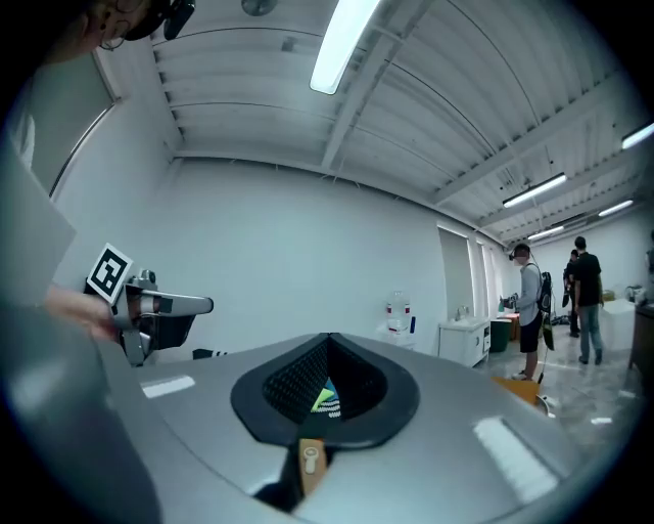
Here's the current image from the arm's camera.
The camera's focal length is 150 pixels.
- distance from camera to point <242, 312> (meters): 1.26
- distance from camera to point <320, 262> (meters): 1.60
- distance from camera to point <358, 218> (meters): 1.89
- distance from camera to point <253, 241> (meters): 1.44
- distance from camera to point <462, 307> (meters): 2.11
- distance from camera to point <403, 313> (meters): 1.51
